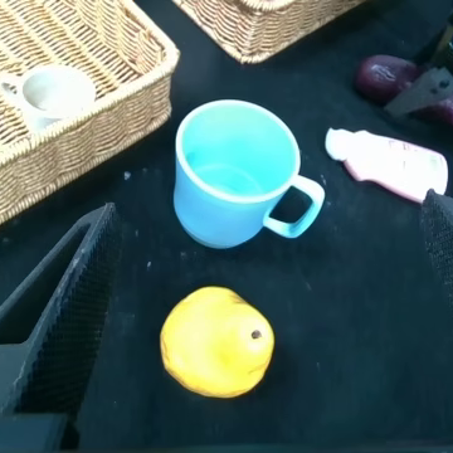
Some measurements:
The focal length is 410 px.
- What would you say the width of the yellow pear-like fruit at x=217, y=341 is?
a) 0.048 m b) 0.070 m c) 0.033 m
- b
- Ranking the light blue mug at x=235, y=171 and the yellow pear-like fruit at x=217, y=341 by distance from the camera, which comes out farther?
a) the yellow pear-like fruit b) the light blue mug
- b
